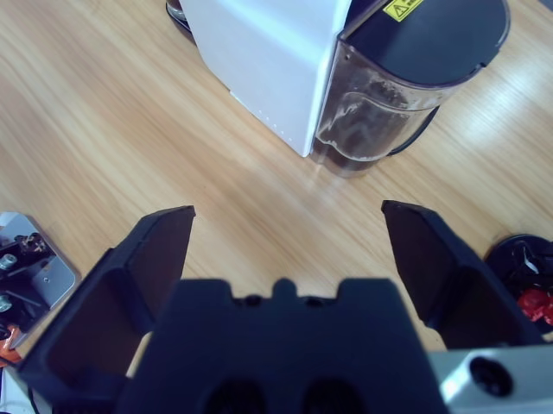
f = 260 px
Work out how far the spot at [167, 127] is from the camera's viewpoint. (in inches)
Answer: 12.2 in
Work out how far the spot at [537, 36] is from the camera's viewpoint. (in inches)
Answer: 13.0 in
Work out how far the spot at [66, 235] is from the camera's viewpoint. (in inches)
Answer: 11.4 in
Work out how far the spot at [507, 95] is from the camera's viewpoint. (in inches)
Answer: 12.5 in
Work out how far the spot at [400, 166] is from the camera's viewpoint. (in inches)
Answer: 11.9 in
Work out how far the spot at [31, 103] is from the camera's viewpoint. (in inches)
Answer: 12.4 in
